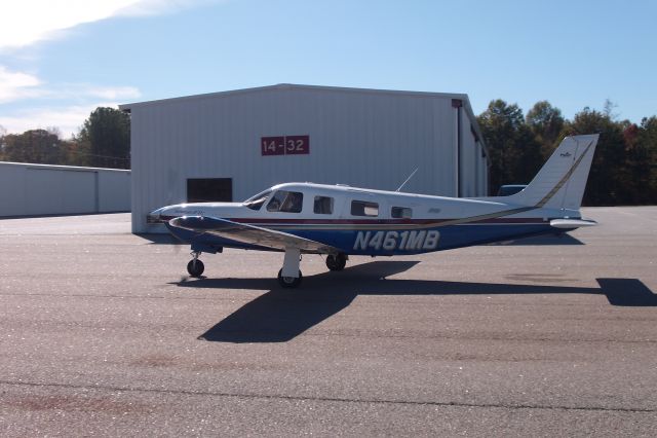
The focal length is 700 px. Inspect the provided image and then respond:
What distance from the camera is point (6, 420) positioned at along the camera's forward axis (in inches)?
223

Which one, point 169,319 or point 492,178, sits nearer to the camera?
point 169,319

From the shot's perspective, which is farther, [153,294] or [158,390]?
[153,294]

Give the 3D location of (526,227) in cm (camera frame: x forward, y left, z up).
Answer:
(1301, -369, -16)

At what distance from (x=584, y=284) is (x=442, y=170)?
41.7 ft

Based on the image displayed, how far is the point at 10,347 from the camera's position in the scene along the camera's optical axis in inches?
321

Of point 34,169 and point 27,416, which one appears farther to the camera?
point 34,169

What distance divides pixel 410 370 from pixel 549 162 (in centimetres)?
743

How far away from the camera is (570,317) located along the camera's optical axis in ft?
31.9

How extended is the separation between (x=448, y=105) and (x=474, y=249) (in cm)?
702

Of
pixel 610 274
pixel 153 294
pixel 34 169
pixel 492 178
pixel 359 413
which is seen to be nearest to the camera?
pixel 359 413

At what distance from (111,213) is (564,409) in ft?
199

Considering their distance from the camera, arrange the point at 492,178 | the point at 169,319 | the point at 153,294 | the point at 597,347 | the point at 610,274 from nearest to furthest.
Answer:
the point at 597,347, the point at 169,319, the point at 153,294, the point at 610,274, the point at 492,178

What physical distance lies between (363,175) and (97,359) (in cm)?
1930

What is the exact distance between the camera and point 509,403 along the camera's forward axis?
595 cm

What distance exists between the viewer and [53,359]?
24.8ft

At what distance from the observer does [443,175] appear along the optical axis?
25.3 m

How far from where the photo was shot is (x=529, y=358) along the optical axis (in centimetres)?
750

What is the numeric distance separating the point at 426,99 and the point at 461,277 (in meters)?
12.8

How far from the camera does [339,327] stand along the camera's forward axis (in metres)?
9.21

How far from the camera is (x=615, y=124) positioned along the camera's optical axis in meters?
76.0

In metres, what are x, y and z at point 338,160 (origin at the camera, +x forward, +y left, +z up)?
(26.50, -0.37, 2.21)

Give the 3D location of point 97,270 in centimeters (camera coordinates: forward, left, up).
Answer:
(1560, 519, -116)
